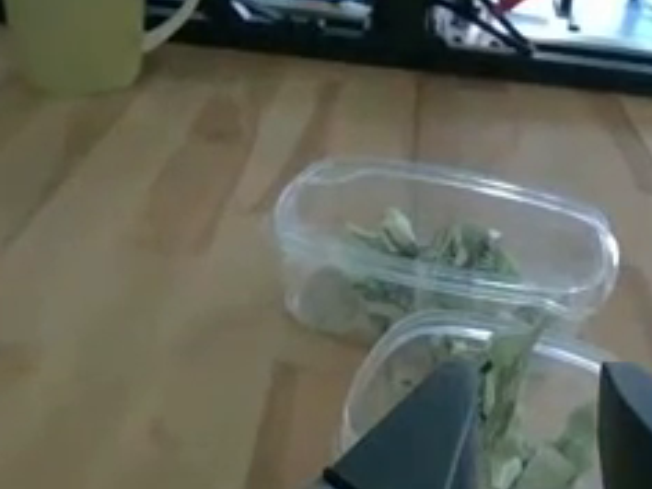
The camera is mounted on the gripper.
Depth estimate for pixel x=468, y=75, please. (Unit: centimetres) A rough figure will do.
73
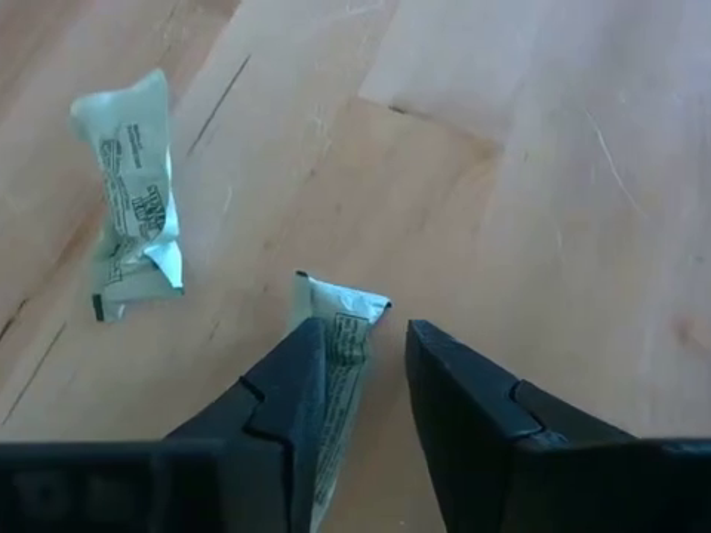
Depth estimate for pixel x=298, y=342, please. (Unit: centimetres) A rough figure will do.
9
